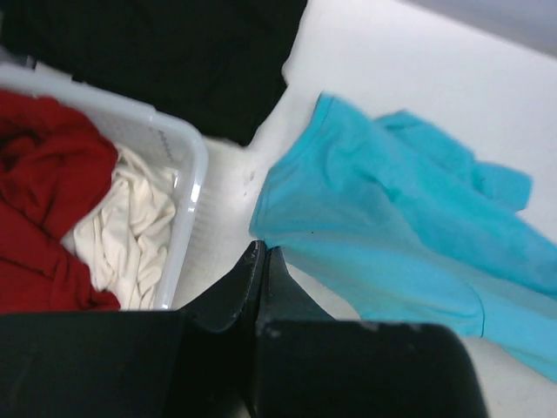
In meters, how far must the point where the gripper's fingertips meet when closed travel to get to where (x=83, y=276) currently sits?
0.256

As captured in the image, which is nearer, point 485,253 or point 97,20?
point 97,20

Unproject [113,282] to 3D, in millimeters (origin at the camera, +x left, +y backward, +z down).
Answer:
(164, -341, 70)

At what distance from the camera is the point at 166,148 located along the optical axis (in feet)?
1.207

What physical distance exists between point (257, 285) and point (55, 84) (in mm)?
321

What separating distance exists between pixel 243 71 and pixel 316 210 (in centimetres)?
18.0

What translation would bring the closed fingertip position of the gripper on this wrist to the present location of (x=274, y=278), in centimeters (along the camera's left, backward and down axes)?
(-0.4, 4.8, 0.2)

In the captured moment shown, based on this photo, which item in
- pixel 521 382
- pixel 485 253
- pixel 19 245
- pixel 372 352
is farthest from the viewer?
pixel 521 382

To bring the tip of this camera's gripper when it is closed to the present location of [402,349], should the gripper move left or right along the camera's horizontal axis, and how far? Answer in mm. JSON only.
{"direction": "right", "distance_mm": 16}

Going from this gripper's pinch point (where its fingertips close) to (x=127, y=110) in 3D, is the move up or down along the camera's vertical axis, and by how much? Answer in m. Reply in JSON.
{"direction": "up", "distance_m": 0.112}

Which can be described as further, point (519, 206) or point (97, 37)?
point (519, 206)

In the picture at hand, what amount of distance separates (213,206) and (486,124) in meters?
0.382

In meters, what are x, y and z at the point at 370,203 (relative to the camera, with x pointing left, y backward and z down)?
(-0.113, -0.414, -0.012)

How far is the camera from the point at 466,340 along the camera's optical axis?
0.456 meters

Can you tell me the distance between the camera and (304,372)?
0.030 meters

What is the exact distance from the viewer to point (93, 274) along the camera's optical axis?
334 mm

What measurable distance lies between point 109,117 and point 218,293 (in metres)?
0.302

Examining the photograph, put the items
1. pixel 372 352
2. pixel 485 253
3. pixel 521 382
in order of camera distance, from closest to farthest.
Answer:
pixel 372 352 → pixel 485 253 → pixel 521 382

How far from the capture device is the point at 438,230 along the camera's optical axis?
42.9 centimetres

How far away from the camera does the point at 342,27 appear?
0.441 meters

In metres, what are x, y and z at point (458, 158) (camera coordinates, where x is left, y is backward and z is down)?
(-0.234, -0.437, -0.071)

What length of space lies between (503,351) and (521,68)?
38.7 cm

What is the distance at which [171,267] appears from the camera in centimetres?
31.9

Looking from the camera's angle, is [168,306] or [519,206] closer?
[168,306]

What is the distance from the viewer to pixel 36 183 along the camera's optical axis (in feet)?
0.998

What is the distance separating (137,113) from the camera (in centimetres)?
31.7

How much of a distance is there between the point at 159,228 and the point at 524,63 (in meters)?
0.525
